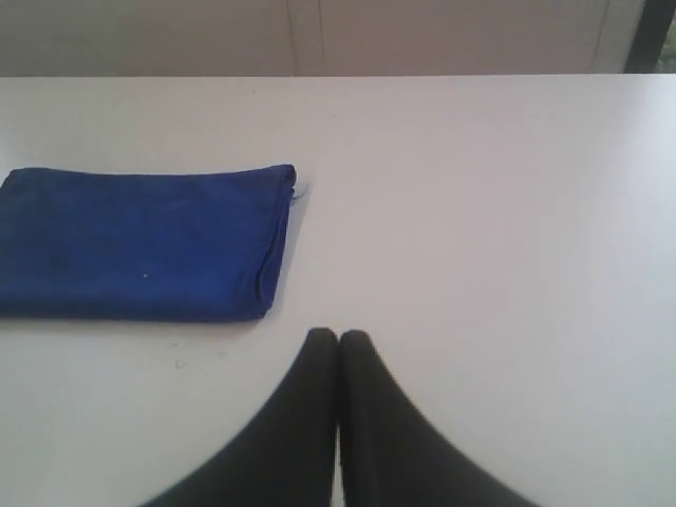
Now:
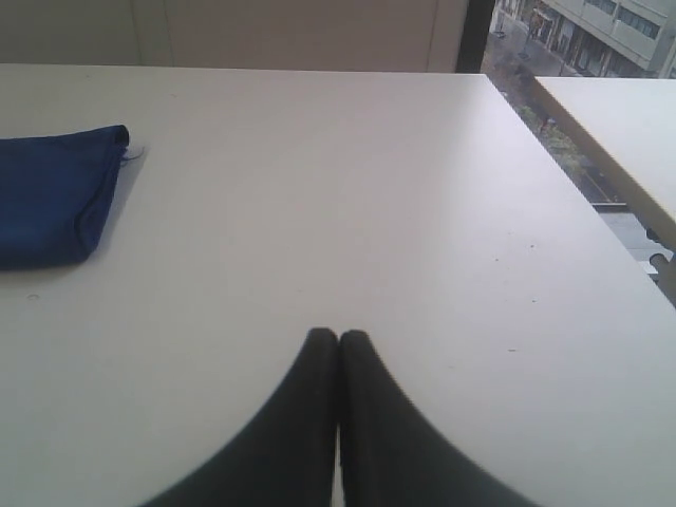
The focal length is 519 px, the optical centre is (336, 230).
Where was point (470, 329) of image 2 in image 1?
[666, 446]
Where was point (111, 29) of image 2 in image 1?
[267, 22]
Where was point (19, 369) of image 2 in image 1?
[215, 436]
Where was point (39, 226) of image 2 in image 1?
[224, 282]
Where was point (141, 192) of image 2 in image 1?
[307, 237]
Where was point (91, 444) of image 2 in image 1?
out of view
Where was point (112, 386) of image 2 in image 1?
hidden
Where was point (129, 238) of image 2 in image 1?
[300, 292]
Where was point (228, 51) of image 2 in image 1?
[379, 36]
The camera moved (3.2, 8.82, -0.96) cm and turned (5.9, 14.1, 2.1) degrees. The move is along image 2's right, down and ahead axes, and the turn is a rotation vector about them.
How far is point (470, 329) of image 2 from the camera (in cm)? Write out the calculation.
In image 1: (666, 446)
Lens distortion: small
With the camera's turn undone = (666, 446) rotated by (-5.9, -14.1, -2.1) degrees = (526, 473)
Shift in y = 473 - 329 = 144 px
Pixels from centre = 473 - 230 = 243 px
Depth = (focal length * move down - pixels from centre * move ahead) / shift = (519 * 8.82 - 243 * (-0.96)) / 144 = (4577.58 - (-233.28)) / 144 = 4810.86 / 144 = 33.4 cm
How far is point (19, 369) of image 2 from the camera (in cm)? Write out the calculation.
In image 1: (215, 436)
Lens distortion: small
With the camera's turn undone = (215, 436) rotated by (-5.9, -14.1, -2.1) degrees = (69, 532)
Shift in y = 532 - 369 = 163 px
Pixels from centre = 532 - 230 = 302 px
Depth = (focal length * move down - pixels from centre * move ahead) / shift = (519 * 8.82 - 302 * (-0.96)) / 163 = (4577.58 - (-289.92)) / 163 = 4867.5 / 163 = 29.9 cm
